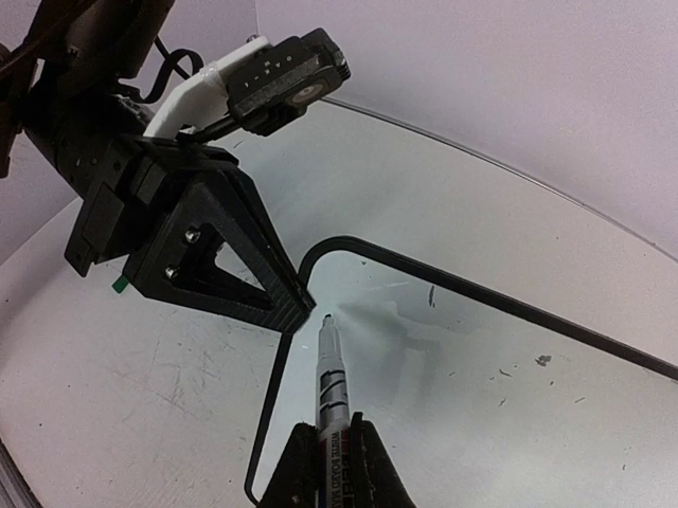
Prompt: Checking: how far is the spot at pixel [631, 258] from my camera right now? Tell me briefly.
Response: 40.6 cm.

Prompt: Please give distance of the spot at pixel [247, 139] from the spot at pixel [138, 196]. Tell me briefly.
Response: My estimate is 46.4 cm.

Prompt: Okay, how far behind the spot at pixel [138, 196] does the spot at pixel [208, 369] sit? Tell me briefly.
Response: Roughly 18.7 cm.

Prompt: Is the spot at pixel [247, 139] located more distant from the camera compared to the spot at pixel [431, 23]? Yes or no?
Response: Yes

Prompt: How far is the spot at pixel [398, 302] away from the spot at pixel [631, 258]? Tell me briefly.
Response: Around 48.1 cm.

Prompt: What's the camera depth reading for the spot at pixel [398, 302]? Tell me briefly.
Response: 15.0 cm.

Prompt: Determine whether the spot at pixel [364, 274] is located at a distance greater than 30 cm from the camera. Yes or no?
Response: No

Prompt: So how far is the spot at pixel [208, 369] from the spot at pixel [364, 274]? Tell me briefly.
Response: Best guess: 23.0 cm.

